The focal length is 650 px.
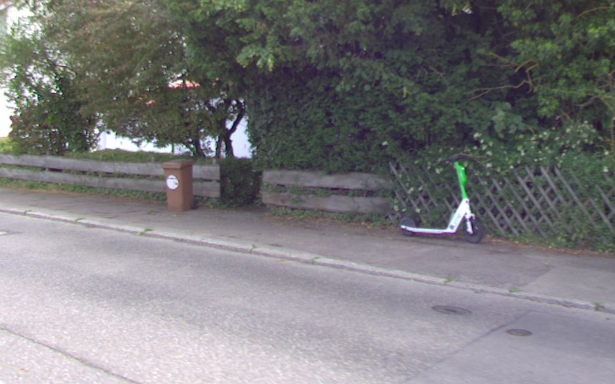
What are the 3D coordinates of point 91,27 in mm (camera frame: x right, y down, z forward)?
(-4116, -3055, 12507)

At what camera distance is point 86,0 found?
38.2 ft

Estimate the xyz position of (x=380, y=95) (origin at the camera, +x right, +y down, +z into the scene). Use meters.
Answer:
(1.08, -1.37, 9.46)

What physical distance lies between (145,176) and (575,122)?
8.83 meters

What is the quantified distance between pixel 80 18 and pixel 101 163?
10.9 ft

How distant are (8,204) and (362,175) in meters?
8.13

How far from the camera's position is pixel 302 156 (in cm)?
1083

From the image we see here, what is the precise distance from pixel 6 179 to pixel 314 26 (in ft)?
41.0

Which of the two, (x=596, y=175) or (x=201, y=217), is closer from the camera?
(x=596, y=175)

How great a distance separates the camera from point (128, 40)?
1217cm

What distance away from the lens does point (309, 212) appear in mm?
11248

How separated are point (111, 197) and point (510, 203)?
923 cm

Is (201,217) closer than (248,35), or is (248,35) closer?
(248,35)

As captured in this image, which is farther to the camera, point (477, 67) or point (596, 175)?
point (477, 67)

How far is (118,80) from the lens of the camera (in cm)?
1318

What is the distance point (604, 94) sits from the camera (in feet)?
26.7

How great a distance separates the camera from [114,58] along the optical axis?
11.7 m

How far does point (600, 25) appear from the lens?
28.2ft

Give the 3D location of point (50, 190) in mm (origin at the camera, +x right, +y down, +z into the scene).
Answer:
(-6179, -78, 16366)

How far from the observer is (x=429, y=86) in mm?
9610

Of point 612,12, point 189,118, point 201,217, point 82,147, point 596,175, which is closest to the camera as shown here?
point 596,175

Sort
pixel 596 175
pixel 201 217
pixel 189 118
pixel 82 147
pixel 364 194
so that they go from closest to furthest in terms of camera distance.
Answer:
pixel 596 175 → pixel 364 194 → pixel 201 217 → pixel 189 118 → pixel 82 147

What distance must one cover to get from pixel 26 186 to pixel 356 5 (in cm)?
1165
